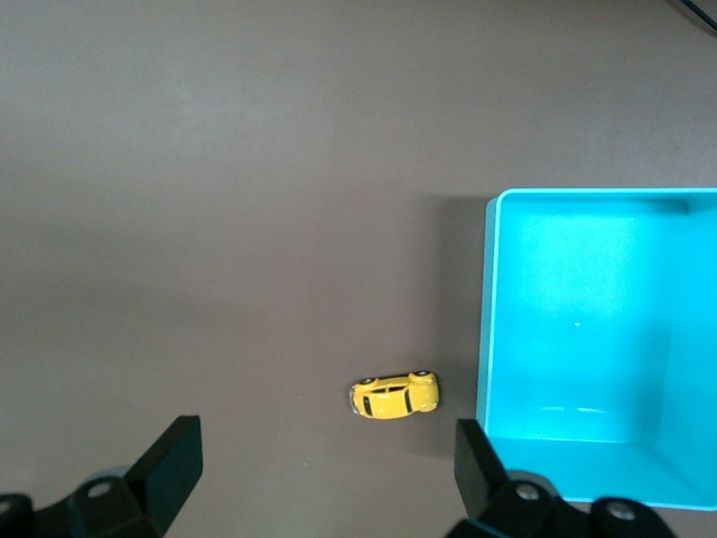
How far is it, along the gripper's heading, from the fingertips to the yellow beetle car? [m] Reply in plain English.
The yellow beetle car: 0.341 m.
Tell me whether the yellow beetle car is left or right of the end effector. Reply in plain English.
Right.
